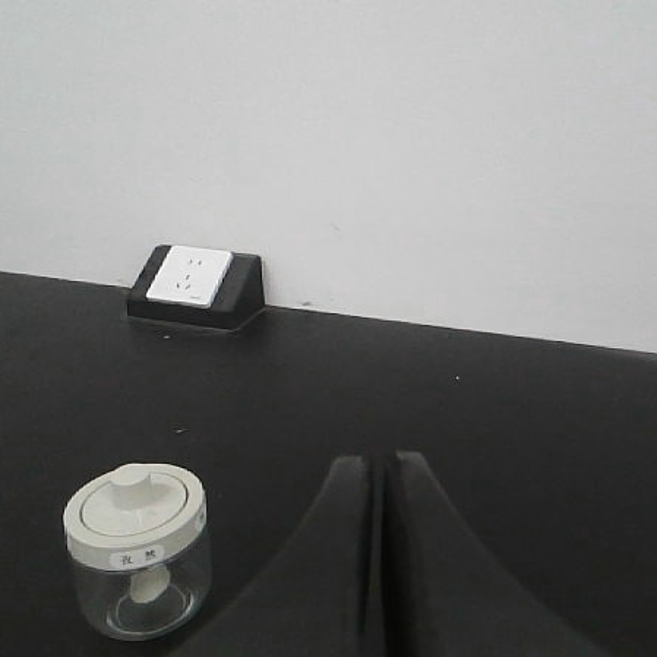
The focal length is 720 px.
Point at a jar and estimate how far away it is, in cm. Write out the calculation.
Pixel: (135, 520)
Opposite edges: (128, 464), (151, 637)
Span in the image = √((151 - 128)² + (637 - 464)²) = 175 px
Actual span ≈ 10.4 cm
Depth = focal length × actual span / span in the image = 720 × 10.4 / 175 = 42.8 cm
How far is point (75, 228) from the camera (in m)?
0.983
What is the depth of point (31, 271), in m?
1.035
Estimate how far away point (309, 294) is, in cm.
91.6
